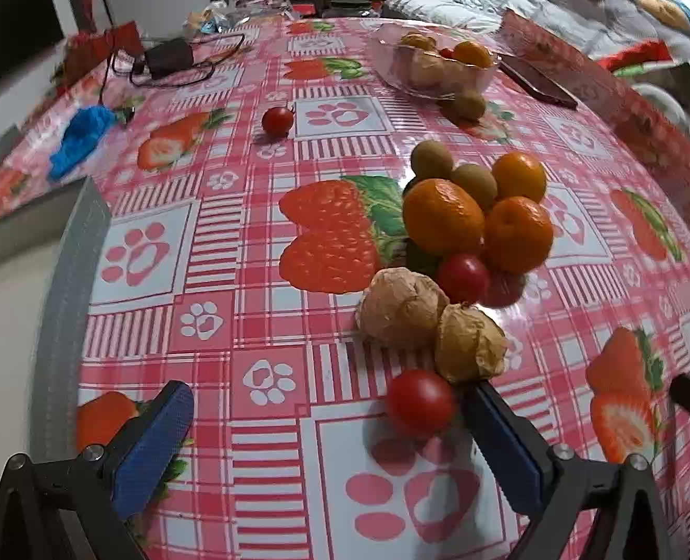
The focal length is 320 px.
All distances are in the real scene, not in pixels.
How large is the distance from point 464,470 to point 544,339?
0.069 m

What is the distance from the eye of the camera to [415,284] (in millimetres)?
112

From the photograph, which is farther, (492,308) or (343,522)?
(492,308)

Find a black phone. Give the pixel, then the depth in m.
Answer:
[538,81], 0.304 m

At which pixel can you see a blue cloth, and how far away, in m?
(80, 138), 0.220 m

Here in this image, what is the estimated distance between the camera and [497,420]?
8.1 cm

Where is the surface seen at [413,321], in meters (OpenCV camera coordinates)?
(0.024, 0.015, 0.111)

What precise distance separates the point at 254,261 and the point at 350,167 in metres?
0.084

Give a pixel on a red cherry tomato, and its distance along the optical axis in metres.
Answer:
(421, 402), 0.092 metres

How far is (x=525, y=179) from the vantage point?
0.145 meters

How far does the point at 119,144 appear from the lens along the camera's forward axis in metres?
0.219

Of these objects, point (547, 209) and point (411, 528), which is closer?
point (411, 528)

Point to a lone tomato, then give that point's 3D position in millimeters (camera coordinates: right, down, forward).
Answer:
(278, 120), at (-43, -108, 193)

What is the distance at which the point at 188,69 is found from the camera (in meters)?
0.324

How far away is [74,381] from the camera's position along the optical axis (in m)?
0.101

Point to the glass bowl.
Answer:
(434, 76)

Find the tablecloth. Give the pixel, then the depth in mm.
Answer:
(252,302), 132 mm

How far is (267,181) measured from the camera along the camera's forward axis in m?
0.176

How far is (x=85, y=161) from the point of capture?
21.2cm

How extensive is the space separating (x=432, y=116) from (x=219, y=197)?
0.176m

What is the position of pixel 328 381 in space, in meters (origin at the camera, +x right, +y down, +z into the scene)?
(-0.006, 0.038, 0.114)

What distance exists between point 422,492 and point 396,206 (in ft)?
0.439

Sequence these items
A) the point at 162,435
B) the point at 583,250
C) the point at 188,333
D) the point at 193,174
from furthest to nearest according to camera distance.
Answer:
the point at 193,174 → the point at 583,250 → the point at 188,333 → the point at 162,435
